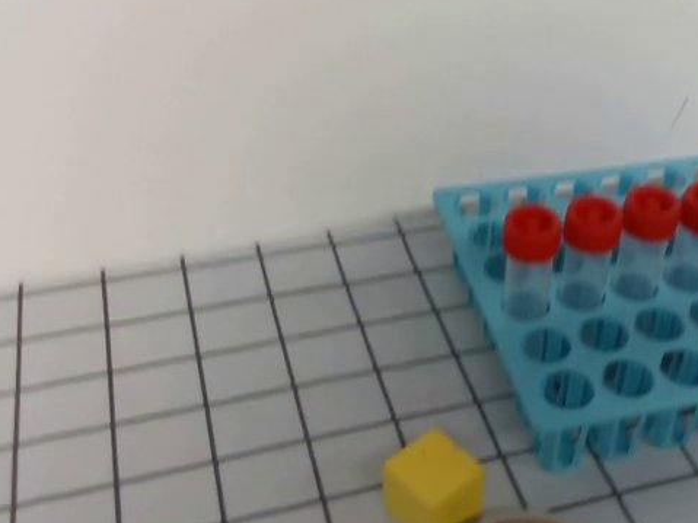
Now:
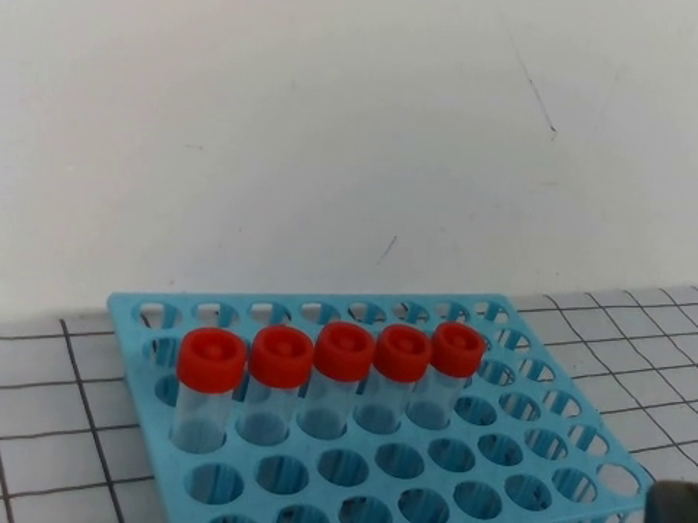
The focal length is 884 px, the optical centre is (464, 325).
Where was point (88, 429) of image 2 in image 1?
[430, 310]
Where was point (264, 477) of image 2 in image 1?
[587, 337]
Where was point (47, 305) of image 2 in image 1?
[376, 208]
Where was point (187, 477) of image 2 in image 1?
[521, 341]
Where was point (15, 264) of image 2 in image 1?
[353, 175]
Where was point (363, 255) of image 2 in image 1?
[654, 123]
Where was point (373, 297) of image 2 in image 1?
[669, 162]
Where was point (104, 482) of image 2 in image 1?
[450, 354]
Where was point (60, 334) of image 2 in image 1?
[395, 232]
